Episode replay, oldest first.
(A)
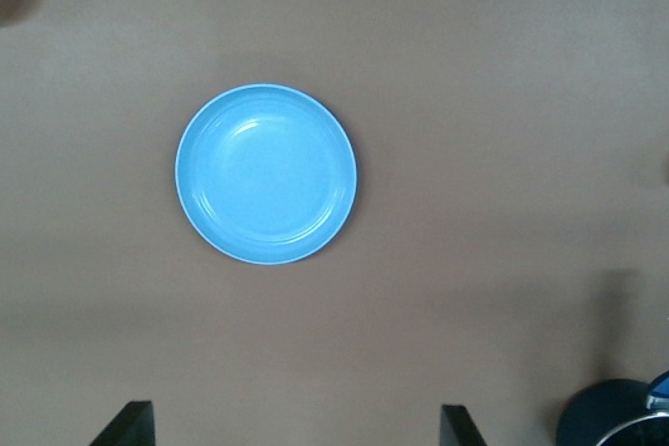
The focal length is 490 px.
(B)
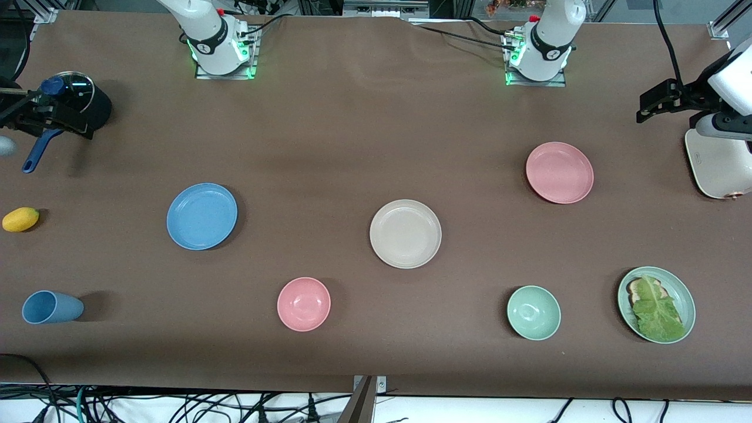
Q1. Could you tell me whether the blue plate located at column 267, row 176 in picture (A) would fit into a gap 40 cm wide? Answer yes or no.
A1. Yes.

